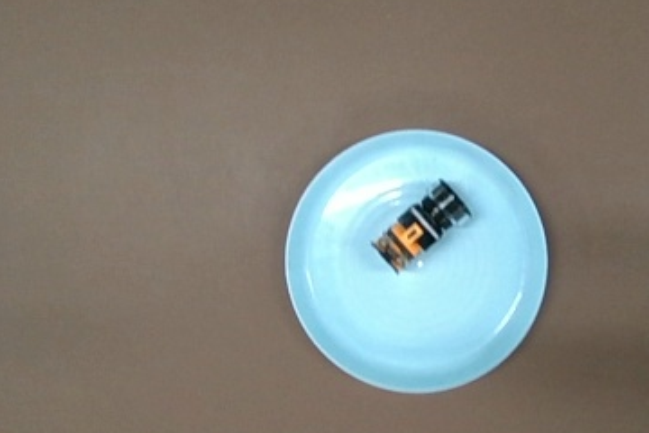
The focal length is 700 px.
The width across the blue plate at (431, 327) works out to 187 mm.
